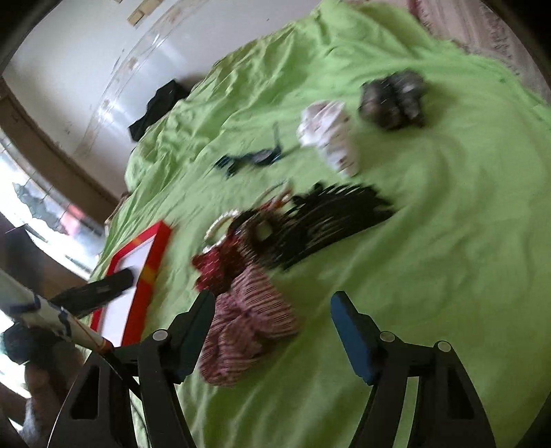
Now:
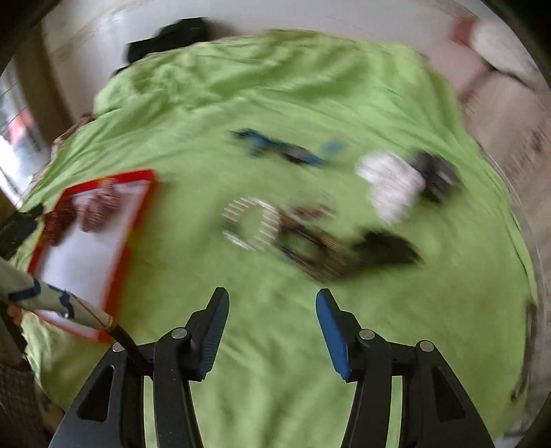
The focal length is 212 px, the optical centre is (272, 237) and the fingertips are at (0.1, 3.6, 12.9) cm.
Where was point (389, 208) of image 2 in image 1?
[334, 160]
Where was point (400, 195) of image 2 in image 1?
[326, 139]
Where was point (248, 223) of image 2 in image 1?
[219, 235]
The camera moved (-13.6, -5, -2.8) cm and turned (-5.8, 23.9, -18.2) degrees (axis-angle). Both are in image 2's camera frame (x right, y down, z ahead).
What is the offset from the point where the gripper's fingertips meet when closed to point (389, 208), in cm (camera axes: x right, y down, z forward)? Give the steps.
Match in image 1: (334, 160)
Lens distortion: too large to triangulate
Estimated depth ≈ 21.7 cm
Right of the camera ≈ 13.7 cm
Down from the camera ≈ -3.4 cm
Offset = (right, down, depth) − fingertips = (13.7, -3.4, 21.7) − (0.1, 3.6, 12.9) = (13.6, -7.0, 8.8) cm
Is that point where the fingertips would close? no
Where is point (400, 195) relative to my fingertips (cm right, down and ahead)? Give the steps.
Match in image 1: (326, 139)
Lens distortion: too large to triangulate
Estimated depth ≈ 19.6 cm
Right of the camera ≈ 14.0 cm
Down from the camera ≈ -4.5 cm
Offset = (right, down, depth) − fingertips = (14.0, -4.5, 19.6) − (0.1, 3.6, 12.9) = (13.9, -8.1, 6.7) cm
Is that point where the fingertips would close? no
